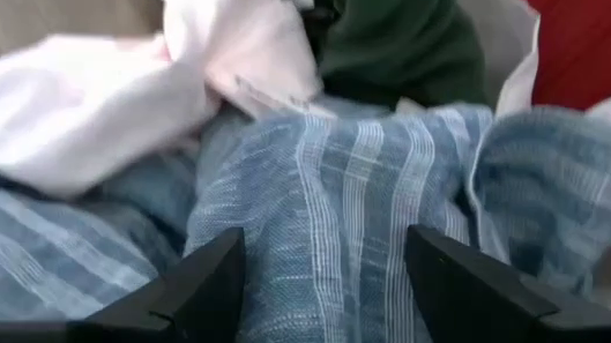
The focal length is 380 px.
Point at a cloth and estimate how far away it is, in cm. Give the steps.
Pixel: (392, 31)
Opposite edges: (312, 42), (477, 42)
Span in pixels = 477 - 312 = 165 px
Actual span: about 9.6 cm
Depth = focal length * actual span / span in pixels = 380 * 9.6 / 165 = 22.1 cm
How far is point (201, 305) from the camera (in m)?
0.071
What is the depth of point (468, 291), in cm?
7.4
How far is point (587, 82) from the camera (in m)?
0.230
